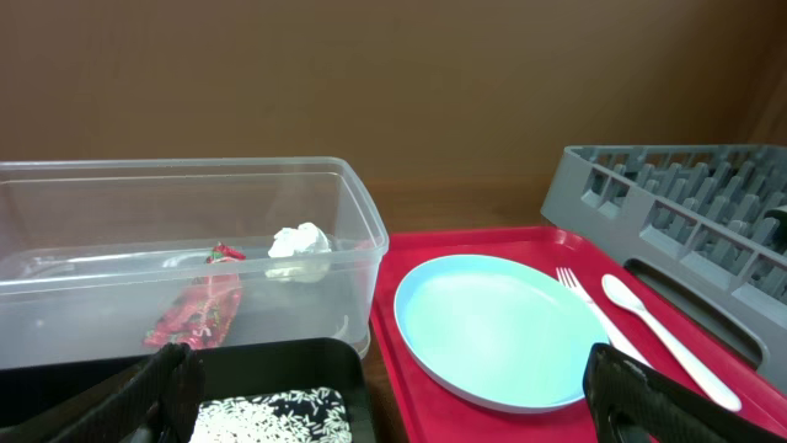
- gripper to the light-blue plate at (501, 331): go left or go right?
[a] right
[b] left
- [a]
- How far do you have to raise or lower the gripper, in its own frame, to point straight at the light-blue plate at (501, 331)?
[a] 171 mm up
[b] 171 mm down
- [b]
